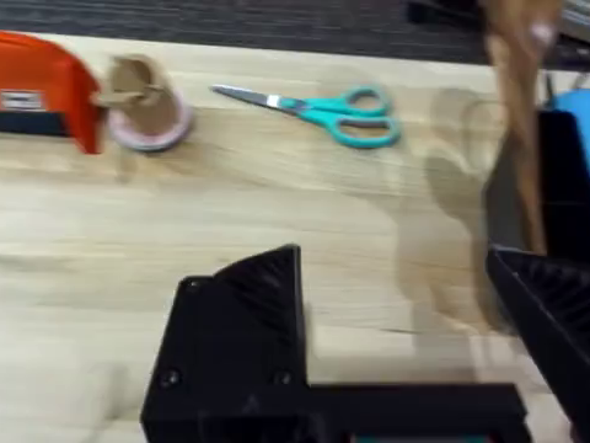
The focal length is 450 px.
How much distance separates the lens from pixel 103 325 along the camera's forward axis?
0.405m

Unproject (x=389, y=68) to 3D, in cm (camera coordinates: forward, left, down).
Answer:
(52.9, -11.1, -18.0)

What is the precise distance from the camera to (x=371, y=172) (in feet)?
1.551

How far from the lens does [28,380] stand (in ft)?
1.266

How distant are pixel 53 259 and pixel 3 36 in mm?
206

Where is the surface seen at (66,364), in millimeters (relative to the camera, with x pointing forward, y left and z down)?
(392, 199, 125)

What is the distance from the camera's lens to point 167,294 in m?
0.417

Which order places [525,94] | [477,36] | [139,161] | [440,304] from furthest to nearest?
[477,36] > [139,161] > [440,304] > [525,94]

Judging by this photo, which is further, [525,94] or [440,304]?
[440,304]

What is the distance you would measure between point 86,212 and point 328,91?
0.951ft

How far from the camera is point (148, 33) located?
1.709 meters

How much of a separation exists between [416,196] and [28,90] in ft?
1.301

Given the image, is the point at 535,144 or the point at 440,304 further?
the point at 440,304

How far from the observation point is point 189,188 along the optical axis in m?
0.461

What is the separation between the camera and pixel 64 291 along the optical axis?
0.417 meters

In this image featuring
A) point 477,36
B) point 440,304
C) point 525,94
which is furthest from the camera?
point 477,36

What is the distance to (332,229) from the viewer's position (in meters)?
0.447

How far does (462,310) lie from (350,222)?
0.441 feet

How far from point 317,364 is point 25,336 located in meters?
0.262

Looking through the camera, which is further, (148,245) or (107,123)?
(107,123)

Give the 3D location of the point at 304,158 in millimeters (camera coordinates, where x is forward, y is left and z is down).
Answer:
(477, -10, -67)

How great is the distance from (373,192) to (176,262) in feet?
0.687

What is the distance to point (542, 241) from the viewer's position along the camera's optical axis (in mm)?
317
